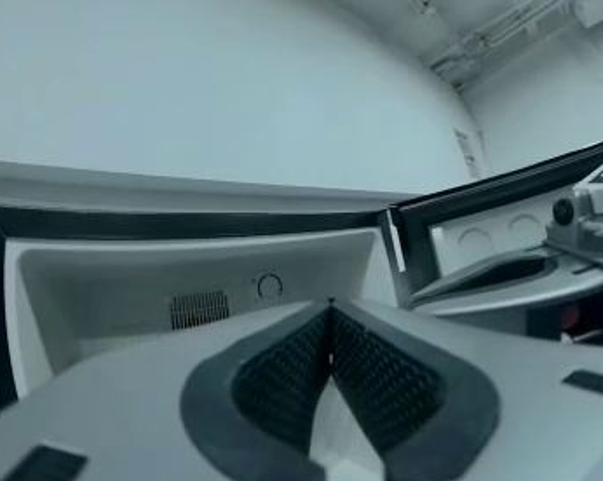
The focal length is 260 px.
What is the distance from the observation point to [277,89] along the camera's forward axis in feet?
3.773

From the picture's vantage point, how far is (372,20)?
183.2 cm

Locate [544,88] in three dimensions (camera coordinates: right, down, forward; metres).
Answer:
(2.983, -1.655, 2.039)

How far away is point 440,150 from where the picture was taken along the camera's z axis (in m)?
2.022

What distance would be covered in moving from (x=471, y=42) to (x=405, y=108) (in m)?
1.520

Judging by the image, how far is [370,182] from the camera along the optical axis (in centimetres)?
141.8

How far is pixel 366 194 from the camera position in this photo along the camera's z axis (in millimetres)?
1387

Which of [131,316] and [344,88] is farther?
[344,88]

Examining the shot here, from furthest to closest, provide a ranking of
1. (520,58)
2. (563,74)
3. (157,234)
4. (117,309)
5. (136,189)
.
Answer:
1. (520,58)
2. (563,74)
3. (136,189)
4. (117,309)
5. (157,234)

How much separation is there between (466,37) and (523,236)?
10.564 feet

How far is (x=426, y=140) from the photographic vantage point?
1917 mm

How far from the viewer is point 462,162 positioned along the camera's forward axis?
2.258m

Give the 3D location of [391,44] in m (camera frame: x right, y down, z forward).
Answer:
(0.898, -1.933, 2.038)

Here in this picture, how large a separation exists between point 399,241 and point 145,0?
55.30 inches

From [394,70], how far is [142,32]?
2028 mm

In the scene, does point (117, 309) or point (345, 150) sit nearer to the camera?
point (117, 309)

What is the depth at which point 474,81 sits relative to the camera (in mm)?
2701

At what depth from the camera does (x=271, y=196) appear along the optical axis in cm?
112.1

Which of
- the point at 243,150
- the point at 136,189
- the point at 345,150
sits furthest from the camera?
the point at 345,150

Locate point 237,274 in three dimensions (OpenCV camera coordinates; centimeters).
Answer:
(-10.6, 5.9, 45.0)

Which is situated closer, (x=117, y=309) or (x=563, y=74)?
(x=117, y=309)

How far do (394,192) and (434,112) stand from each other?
1374 mm

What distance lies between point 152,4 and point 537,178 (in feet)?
4.830
